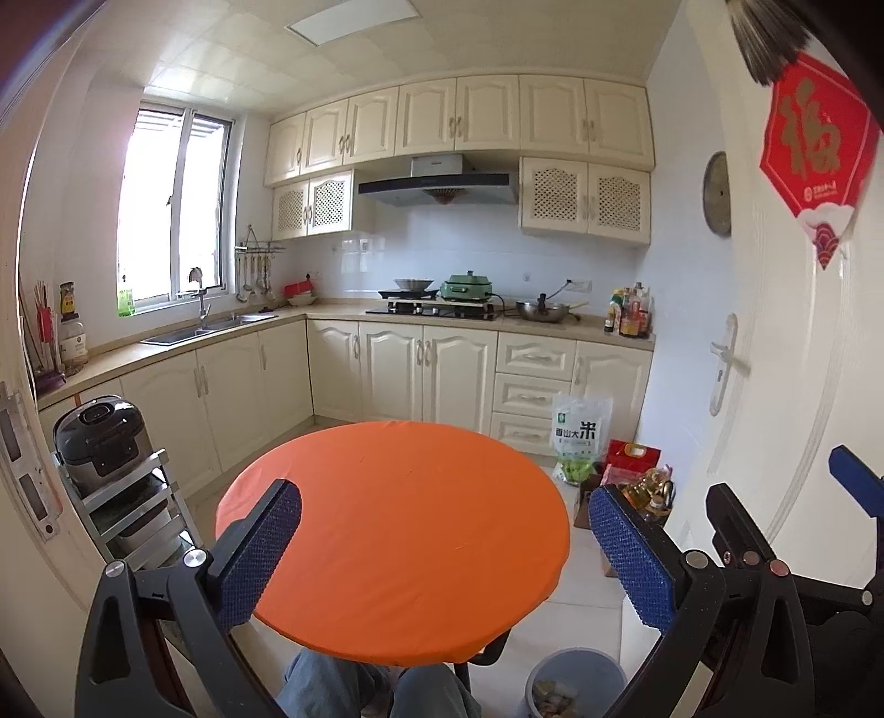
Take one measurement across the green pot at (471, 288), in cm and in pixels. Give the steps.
True size ≈ 32.1 cm
Opposite edges: (441, 285), (491, 285)
Size in pixels = 491 − 441 = 50 px
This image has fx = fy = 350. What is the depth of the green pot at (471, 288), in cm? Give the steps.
Distance from the camera = focal length × true size / size in pixels = 350 × 32.1 / 50 = 224.7 cm
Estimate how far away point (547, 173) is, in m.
1.881
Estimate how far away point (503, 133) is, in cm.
181.9
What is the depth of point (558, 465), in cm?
198.1
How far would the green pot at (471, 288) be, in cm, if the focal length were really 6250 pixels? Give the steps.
Distance from the camera = focal length × true size / size in pixels = 6250 × 32.1 / 50 = 4012.5 cm
